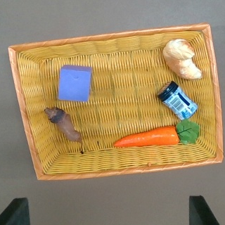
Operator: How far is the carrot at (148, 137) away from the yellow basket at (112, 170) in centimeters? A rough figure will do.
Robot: 10 cm.
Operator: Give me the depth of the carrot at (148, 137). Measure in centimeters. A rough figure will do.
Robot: 59 cm.
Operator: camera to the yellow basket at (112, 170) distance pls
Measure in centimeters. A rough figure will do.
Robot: 57 cm.
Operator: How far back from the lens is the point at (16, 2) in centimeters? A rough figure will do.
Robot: 58 cm.
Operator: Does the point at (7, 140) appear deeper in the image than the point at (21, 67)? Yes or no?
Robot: Yes.
